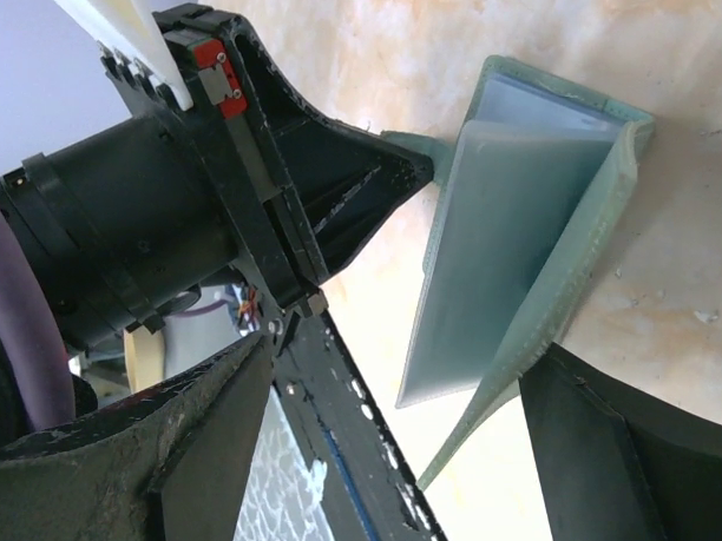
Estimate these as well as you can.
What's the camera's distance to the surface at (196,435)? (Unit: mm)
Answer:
around 98 millimeters
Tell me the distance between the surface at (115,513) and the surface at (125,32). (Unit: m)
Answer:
around 0.11 meters
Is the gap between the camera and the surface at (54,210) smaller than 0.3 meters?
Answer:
yes
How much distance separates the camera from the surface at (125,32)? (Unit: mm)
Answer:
around 126 millimeters
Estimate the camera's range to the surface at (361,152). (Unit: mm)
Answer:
around 206 millimeters
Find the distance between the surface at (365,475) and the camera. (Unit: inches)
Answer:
around 13 inches
